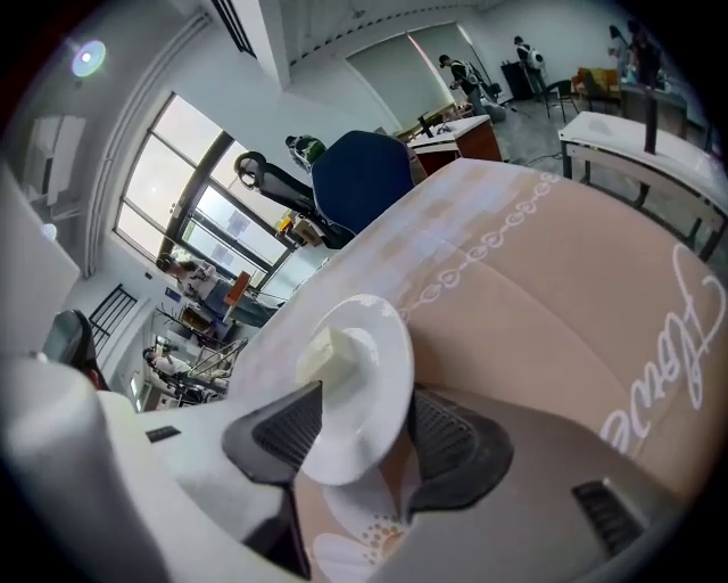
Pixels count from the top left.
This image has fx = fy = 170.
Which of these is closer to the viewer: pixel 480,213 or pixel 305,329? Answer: Pixel 480,213.
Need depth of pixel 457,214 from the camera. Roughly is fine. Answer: About 0.15m.
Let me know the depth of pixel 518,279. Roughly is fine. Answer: About 0.09m.
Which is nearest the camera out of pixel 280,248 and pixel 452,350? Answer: Pixel 452,350.
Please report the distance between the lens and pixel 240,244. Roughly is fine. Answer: About 3.07m.
